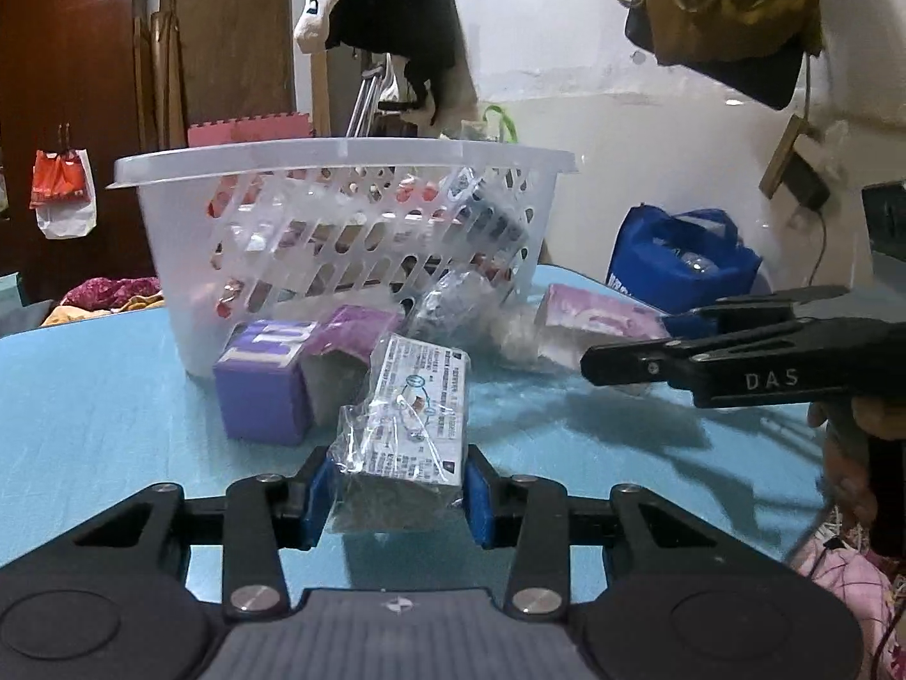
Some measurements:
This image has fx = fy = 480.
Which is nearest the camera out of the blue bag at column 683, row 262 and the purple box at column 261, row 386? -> The purple box is closer.
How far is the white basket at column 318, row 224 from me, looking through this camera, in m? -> The white basket at column 318, row 224 sits about 0.238 m away.
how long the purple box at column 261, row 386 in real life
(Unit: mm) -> Somewhere around 58 mm.
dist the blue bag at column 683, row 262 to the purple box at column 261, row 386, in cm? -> Close to 66.3 cm.
